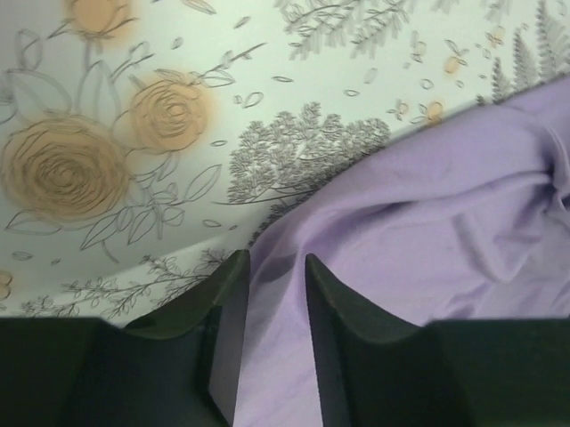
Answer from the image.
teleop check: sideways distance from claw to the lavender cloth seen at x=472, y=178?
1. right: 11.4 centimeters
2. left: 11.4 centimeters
1
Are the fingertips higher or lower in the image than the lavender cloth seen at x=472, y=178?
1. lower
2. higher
1
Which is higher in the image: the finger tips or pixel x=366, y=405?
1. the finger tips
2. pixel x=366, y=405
1
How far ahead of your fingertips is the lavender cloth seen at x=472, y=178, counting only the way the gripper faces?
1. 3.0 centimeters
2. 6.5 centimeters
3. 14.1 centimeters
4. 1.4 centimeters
2
